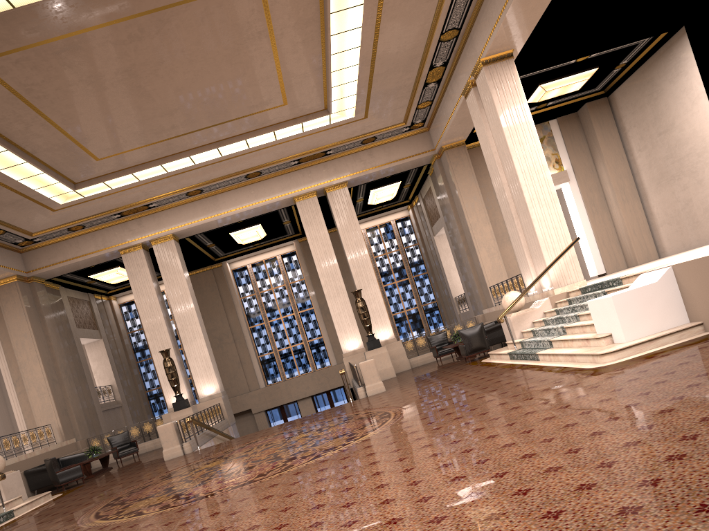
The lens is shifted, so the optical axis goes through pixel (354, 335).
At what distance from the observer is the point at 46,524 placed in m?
9.44

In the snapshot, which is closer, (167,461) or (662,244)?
(167,461)

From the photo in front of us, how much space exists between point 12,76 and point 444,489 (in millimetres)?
10565

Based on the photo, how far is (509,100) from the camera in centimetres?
1328

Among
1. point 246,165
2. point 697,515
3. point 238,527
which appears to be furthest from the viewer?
point 246,165

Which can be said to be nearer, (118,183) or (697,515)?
(697,515)

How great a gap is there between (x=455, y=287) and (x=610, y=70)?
31.6 feet

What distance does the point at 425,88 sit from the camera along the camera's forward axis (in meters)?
16.3

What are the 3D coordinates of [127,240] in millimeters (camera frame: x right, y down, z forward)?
(-7151, -2996, 19180)

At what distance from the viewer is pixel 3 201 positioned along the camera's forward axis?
50.2 ft

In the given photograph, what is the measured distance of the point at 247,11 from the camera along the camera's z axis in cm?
1080

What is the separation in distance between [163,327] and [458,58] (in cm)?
1164

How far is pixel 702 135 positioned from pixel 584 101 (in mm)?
4451

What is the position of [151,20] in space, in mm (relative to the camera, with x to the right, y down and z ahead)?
(-3392, -5284, 10217)

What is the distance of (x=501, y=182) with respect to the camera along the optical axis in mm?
14334

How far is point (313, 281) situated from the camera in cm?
2624

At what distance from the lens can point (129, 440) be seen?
1833cm

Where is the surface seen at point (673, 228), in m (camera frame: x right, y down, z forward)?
(9.45, -3.17, 18.09)

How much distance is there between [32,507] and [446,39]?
44.7 feet

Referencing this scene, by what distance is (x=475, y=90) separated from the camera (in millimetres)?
14325

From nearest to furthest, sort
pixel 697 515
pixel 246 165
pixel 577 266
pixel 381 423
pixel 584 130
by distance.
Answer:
pixel 697 515
pixel 381 423
pixel 577 266
pixel 246 165
pixel 584 130

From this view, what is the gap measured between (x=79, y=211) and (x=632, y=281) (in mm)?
14818

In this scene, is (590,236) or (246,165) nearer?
(246,165)
